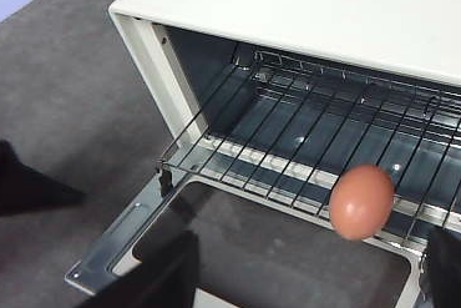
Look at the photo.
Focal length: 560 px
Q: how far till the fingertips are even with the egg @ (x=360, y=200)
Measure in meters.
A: 0.253
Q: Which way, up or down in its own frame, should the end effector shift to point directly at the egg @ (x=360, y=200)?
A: down
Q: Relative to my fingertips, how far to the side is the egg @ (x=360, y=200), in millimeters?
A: right by 35
